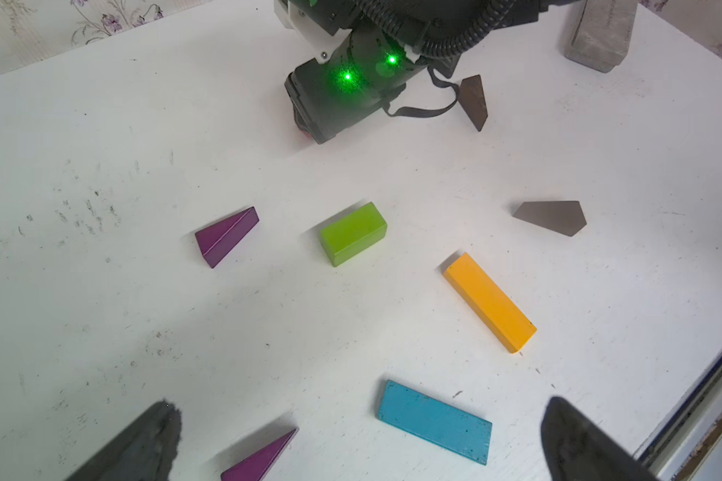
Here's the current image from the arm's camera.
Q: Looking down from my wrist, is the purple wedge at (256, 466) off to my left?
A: yep
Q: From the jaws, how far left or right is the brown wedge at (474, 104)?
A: 5.5 inches right
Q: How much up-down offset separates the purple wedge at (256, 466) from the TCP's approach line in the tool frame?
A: 7.4 inches down
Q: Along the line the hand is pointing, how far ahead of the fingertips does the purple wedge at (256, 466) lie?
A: 3.8 inches
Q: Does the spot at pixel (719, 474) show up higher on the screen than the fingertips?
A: nope
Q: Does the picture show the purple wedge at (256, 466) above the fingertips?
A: nope
